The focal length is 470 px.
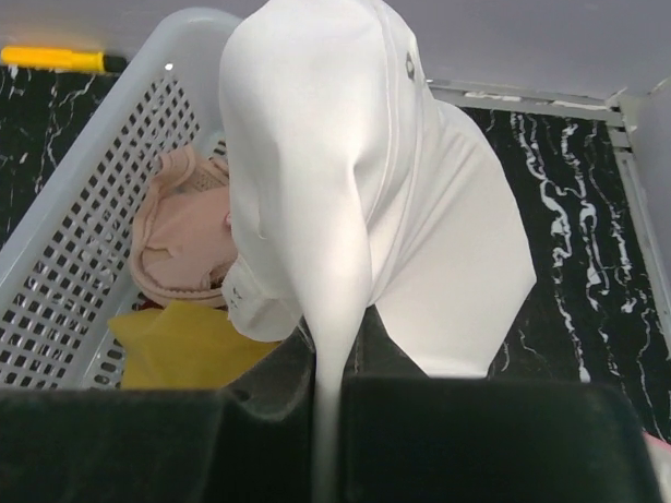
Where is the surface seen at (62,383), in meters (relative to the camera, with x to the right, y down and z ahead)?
(-0.187, 0.091, 0.337)

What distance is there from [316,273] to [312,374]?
0.082 ft

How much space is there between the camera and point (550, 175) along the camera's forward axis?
1.660 feet

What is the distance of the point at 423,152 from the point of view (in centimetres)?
13.6

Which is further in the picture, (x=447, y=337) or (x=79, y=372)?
(x=79, y=372)

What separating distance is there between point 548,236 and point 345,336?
0.44m

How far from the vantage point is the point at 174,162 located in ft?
1.19

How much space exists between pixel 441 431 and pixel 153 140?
1.208 feet

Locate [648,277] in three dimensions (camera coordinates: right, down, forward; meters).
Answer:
(0.340, 0.028, 0.487)

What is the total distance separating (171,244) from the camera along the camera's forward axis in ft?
1.11

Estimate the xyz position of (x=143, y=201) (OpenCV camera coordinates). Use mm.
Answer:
(-138, -36, 351)

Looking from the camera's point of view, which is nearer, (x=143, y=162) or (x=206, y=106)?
(x=143, y=162)

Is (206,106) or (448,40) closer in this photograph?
(206,106)

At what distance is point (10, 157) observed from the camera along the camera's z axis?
399 millimetres

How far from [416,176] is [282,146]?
44 millimetres

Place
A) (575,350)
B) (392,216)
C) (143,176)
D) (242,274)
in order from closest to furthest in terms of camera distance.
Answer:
(392,216)
(242,274)
(143,176)
(575,350)

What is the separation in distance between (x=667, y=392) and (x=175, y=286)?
0.47m

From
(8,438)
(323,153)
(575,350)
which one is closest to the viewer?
(8,438)

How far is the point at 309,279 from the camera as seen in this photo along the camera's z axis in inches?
4.07

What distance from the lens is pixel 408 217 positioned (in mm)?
136

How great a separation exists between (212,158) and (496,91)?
13.03 inches

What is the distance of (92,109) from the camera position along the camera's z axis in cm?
42.7

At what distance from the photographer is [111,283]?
36.0cm
